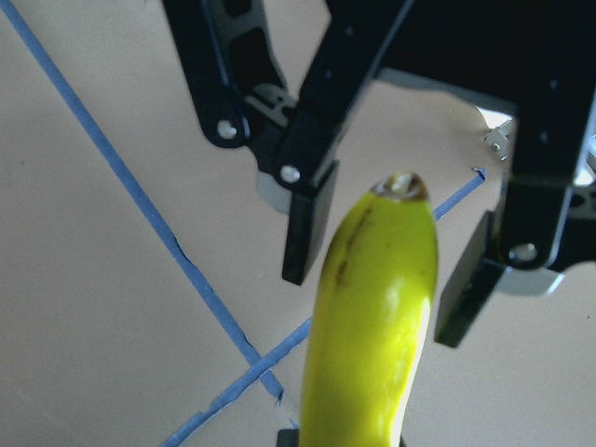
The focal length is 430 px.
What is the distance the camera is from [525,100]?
9.0 cm

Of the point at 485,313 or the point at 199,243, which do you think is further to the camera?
the point at 485,313

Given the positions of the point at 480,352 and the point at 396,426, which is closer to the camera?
the point at 396,426

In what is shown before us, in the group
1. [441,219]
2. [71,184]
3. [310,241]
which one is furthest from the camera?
[441,219]

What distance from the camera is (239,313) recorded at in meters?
0.310

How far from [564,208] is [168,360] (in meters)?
0.250

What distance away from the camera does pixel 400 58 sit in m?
0.097

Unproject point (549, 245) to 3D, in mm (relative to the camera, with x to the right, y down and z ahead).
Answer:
(60, 6, 103)

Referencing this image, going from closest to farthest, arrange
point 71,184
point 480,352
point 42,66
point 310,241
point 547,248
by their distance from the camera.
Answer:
point 547,248 < point 310,241 < point 71,184 < point 42,66 < point 480,352

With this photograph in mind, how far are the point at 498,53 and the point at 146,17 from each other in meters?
0.376

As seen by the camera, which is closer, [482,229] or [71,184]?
[482,229]

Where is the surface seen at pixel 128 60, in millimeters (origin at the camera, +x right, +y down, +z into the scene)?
(-142, -135, 360)

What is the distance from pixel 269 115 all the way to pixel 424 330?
7.3 centimetres

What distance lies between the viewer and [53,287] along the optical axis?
0.270 meters

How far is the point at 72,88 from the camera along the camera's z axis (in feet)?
1.082

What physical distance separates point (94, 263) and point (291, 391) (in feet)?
0.525

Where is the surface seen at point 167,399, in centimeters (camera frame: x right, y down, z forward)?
(-8.3, 11.1, 26.9)

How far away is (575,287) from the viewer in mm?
469

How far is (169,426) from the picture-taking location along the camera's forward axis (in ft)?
0.867

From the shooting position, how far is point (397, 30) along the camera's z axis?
0.091 meters

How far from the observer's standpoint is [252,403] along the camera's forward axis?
28.9cm

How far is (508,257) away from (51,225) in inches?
10.96

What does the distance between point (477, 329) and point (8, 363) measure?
359 mm
